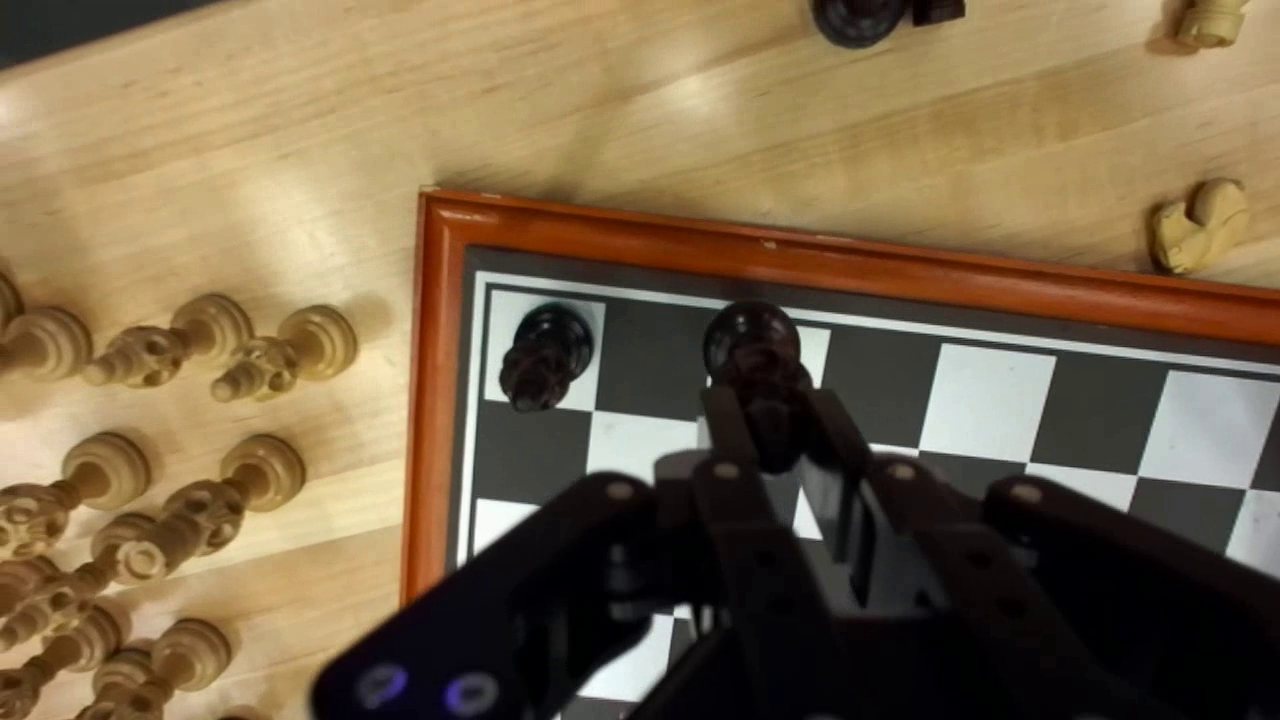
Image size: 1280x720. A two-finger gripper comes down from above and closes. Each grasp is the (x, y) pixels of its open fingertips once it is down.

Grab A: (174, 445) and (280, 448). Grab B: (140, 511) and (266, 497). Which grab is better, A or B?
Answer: B

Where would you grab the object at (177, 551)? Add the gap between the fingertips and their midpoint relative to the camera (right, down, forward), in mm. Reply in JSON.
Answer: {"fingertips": [[201, 465], [208, 561]], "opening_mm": 36, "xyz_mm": [-149, 53, 251]}

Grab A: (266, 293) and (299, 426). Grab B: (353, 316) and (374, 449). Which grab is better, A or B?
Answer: A

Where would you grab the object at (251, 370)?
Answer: [[198, 378], [366, 345]]

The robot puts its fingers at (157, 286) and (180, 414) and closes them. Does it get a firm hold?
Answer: Yes

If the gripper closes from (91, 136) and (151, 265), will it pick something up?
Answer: No

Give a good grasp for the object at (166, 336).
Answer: [[113, 267], [209, 431]]

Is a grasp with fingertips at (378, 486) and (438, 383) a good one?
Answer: No

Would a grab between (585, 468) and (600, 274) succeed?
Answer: No

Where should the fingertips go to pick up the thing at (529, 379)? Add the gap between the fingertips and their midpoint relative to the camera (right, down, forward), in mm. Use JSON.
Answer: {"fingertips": [[481, 326], [599, 404]], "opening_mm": 43, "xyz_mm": [-30, 2, 223]}

